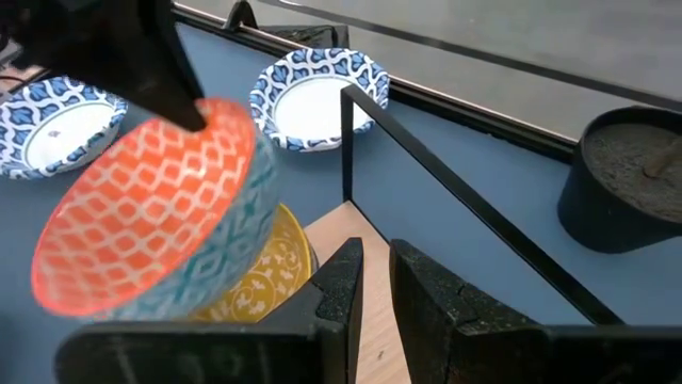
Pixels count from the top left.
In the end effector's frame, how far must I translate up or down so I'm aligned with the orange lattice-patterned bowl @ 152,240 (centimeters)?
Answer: Move 3.9 cm down.
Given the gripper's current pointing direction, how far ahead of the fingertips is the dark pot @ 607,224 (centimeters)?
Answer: The dark pot @ 607,224: 17.4 cm.
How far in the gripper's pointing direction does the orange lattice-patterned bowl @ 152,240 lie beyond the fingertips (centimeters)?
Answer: 7.9 cm.
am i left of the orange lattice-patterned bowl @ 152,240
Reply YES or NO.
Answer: NO
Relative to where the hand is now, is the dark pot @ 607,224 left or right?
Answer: Right, I think.
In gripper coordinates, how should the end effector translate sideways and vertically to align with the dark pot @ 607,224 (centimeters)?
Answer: Go 21.6 cm right and 7.4 cm down.
